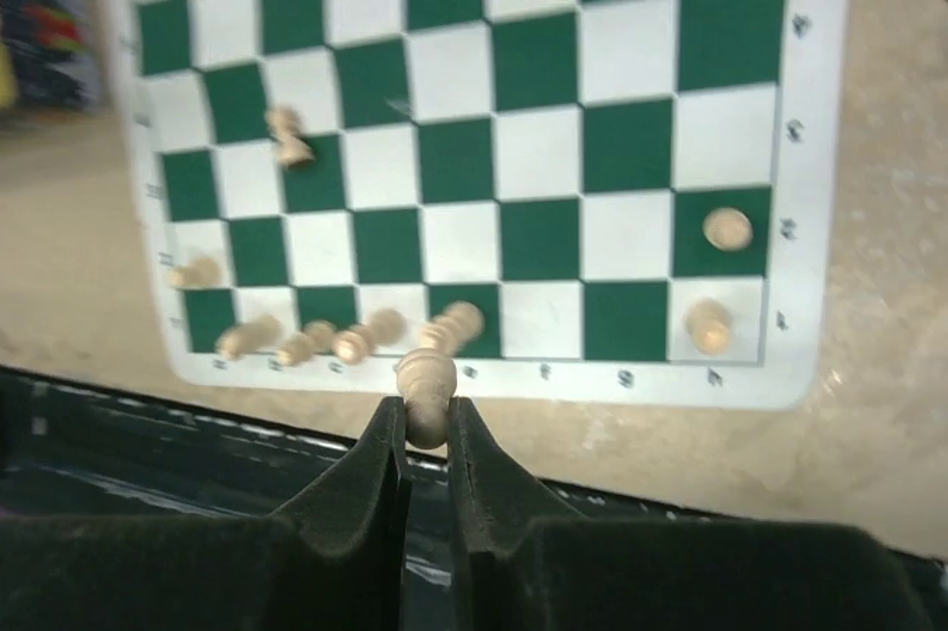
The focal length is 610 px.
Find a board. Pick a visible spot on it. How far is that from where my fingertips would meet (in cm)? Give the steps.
Where the fingertips would meet: at (428, 409), depth: about 15.0 cm
Board: at (536, 132), depth: about 26.0 cm
Ahead = object depth - fingertip depth = 26.0 - 15.0 = 11.0 cm
Right of the fingertips: about 4.5 cm
Down from the fingertips: about -10.7 cm
Straight-line distance = sqrt(ahead^2 + right^2 + down^2) = sqrt(11.0^2 + 4.5^2 + (-10.7)^2) = 16.0 cm
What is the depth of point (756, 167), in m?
0.238
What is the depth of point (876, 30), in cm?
21.5
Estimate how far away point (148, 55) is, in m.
0.310
